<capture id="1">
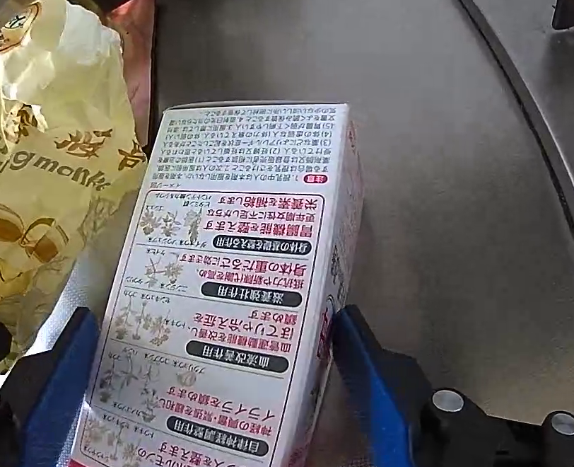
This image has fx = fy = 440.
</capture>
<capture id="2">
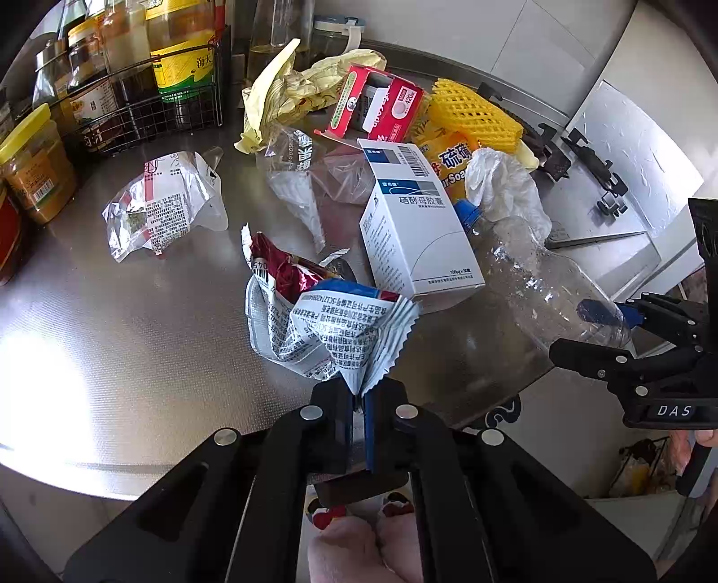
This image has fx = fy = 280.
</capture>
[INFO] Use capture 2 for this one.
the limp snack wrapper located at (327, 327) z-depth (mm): 96
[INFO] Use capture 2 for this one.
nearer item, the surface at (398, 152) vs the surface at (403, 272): surface at (403, 272)
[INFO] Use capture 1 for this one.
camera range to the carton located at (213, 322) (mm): 102
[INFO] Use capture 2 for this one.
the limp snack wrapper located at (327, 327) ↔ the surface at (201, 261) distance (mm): 110
